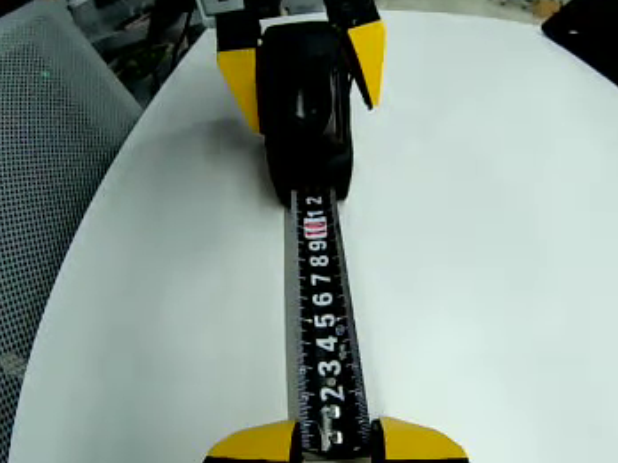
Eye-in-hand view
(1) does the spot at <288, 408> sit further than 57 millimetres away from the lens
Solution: yep
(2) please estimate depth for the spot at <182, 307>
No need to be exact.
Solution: ~163 millimetres
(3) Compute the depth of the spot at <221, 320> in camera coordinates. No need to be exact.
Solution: ~157 millimetres
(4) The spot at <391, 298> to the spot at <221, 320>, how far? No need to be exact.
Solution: ~74 millimetres
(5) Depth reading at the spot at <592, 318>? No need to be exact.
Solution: ~133 millimetres
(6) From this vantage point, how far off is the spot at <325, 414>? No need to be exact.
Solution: ~115 millimetres
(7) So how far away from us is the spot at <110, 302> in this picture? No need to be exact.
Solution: ~169 millimetres
